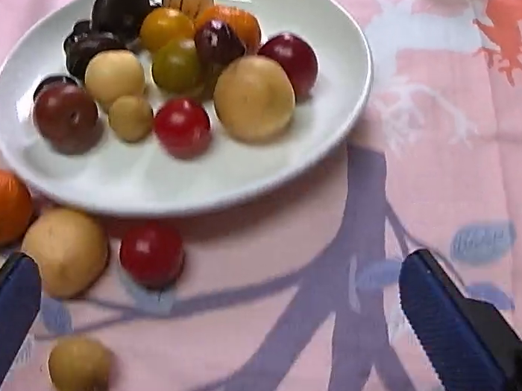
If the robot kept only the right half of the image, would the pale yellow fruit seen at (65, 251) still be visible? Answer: no
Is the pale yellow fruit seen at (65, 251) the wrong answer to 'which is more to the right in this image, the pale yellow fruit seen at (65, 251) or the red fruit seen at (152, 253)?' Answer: yes
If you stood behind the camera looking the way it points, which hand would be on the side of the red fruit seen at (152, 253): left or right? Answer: left
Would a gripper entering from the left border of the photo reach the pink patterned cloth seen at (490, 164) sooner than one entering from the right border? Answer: no
